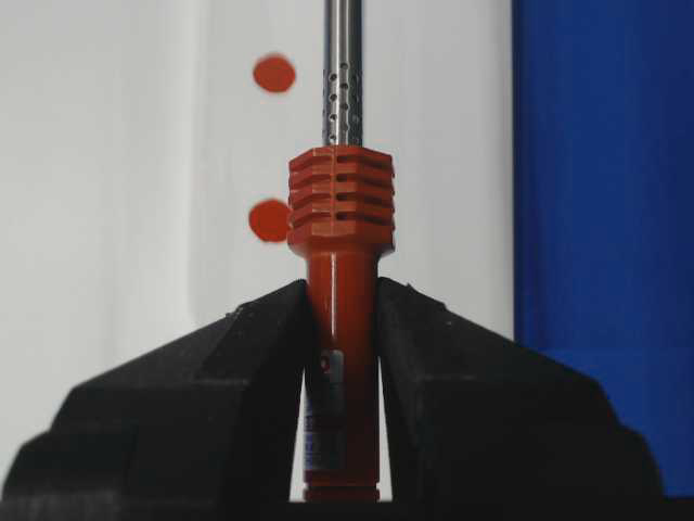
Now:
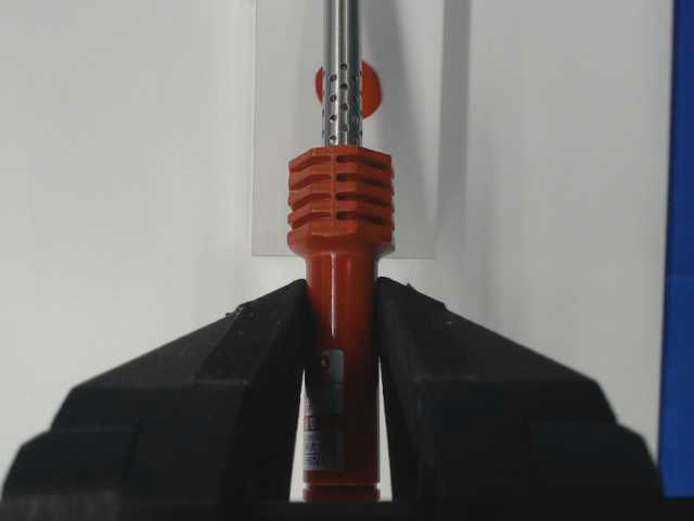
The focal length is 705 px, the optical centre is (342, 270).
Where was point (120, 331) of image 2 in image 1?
hidden
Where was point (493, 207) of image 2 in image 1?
hidden
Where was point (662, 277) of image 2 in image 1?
hidden
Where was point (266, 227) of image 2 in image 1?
hidden
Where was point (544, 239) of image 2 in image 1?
hidden
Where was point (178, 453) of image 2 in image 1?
on the gripper
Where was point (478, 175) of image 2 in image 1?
hidden
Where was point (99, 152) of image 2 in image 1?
[103, 270]
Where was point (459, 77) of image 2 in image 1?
hidden
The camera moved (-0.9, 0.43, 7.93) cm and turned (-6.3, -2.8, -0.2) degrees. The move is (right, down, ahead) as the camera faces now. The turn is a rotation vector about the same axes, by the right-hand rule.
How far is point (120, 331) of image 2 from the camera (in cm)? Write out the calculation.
Same point in image 1: hidden, so can't triangulate
Depth ≈ 23.3 cm
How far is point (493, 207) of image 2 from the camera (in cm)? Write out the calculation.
Same point in image 1: hidden, so can't triangulate
Depth ≈ 24.1 cm
